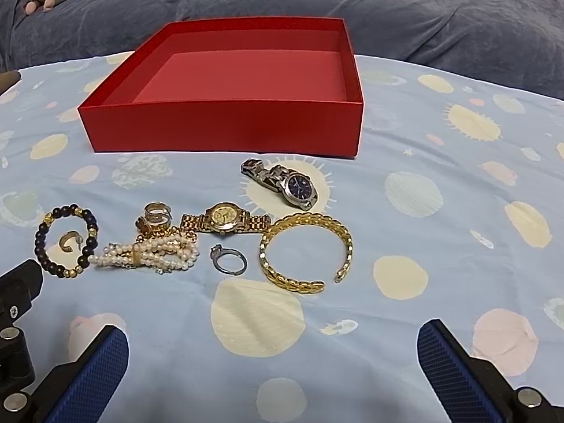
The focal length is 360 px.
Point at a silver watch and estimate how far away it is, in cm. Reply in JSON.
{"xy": [284, 182], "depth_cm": 24.4}
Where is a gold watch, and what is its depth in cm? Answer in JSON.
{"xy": [225, 218], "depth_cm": 22.7}
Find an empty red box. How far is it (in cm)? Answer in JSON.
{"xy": [223, 129], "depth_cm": 27.3}
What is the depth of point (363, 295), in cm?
19.7
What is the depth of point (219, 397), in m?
0.159
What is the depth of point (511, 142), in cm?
30.5
